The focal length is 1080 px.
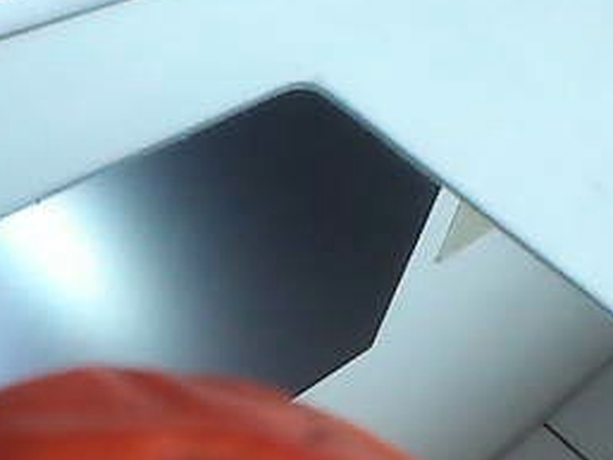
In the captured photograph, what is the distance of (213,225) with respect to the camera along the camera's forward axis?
7.23 inches

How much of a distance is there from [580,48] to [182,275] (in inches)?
4.81

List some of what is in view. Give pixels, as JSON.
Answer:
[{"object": "mirror", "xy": [113, 270]}]

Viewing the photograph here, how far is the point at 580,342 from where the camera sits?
0.18 m

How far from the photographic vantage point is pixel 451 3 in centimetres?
25.3

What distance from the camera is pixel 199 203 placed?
18.7 centimetres

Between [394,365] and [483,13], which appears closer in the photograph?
[394,365]

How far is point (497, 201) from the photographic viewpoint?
20.6 centimetres

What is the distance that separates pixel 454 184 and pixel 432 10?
0.195ft

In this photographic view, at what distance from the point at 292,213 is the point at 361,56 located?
5.6 cm

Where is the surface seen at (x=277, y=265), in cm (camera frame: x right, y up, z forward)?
(-0.5, -0.6, 18.0)

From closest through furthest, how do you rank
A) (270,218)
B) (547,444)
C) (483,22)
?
1. (547,444)
2. (270,218)
3. (483,22)

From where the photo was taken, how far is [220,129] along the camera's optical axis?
202 millimetres

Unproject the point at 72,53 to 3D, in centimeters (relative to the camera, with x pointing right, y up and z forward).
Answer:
(-4.6, 3.5, 21.3)

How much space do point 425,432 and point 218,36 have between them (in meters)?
0.10

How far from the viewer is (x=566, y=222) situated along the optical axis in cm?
20.6

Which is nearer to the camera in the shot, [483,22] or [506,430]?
[506,430]

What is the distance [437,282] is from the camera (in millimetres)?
185
